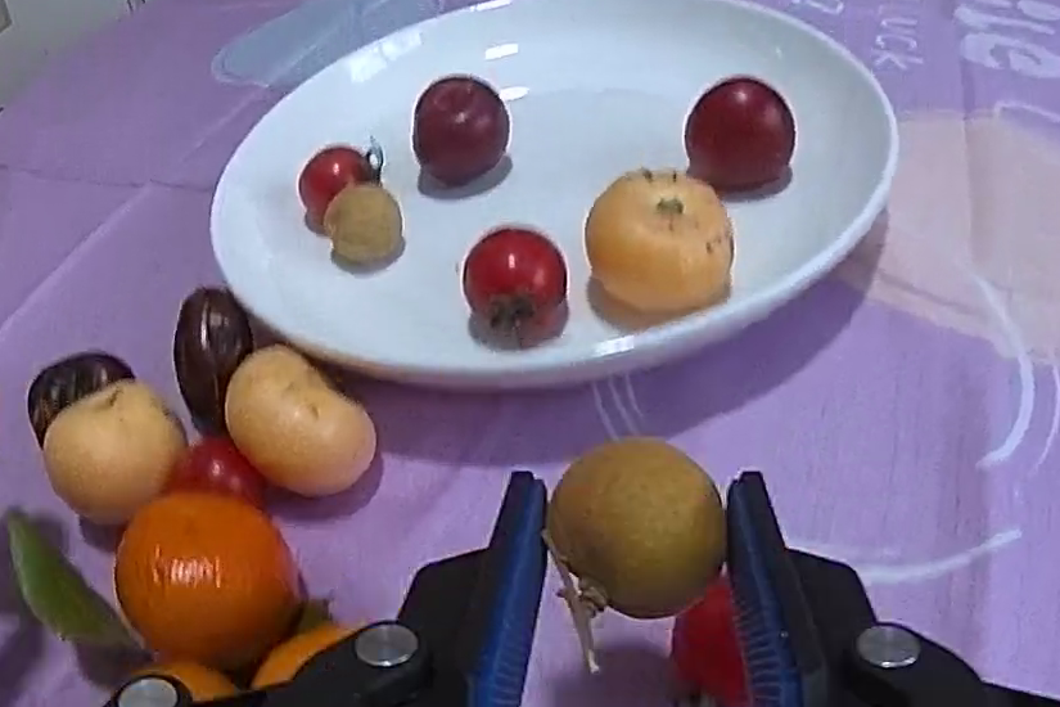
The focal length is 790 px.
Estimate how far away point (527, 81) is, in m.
0.366
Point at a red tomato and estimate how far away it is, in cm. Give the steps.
Location: (742, 126)
Opposite edges: (740, 77), (740, 189)
Size in pixels = 189 − 77 = 112 px
Real size ≈ 4.0 cm
Distance from the camera = focal length × real size / size in pixels = 790 × 4.0 / 112 = 28.2 cm
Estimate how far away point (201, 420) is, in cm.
21.9
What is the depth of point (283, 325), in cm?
20.9
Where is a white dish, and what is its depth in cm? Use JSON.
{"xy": [598, 73], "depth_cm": 36.6}
